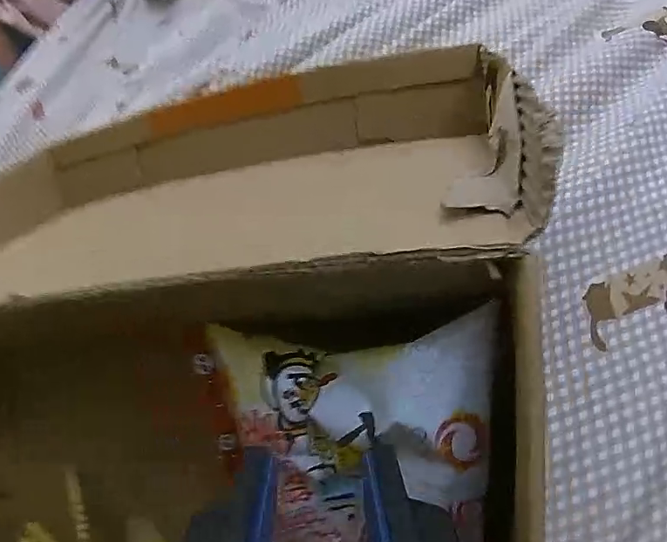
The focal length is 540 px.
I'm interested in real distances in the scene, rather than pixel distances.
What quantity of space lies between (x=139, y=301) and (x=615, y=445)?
198 millimetres

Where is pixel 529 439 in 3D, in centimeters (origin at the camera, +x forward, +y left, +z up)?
(10.8, -4.3, -3.6)

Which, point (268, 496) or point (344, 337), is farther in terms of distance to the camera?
point (344, 337)

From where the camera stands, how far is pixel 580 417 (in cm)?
21.5

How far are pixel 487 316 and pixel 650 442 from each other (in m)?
0.125

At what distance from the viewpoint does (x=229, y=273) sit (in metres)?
0.135

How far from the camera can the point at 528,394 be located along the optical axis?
0.361ft

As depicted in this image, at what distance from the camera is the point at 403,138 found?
281 millimetres

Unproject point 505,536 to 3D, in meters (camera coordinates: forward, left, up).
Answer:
(0.137, -0.051, -0.076)

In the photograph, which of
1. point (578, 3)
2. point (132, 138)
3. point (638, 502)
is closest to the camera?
point (638, 502)

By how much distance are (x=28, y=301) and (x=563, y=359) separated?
0.225 meters

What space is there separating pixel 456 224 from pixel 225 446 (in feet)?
0.492

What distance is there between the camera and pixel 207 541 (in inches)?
3.17

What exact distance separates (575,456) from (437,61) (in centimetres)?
20.2

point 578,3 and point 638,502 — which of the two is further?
point 578,3

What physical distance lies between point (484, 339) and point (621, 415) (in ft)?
0.390

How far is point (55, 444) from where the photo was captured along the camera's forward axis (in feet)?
0.836

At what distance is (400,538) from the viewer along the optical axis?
0.080 metres

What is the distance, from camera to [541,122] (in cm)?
12.7

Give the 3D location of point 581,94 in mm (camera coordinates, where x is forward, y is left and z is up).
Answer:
(327, -169, 124)

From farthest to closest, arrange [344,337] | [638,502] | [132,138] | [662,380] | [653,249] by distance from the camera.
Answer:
[132,138], [653,249], [662,380], [638,502], [344,337]

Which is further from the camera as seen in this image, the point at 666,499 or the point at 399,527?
the point at 666,499

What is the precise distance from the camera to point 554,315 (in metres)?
0.250
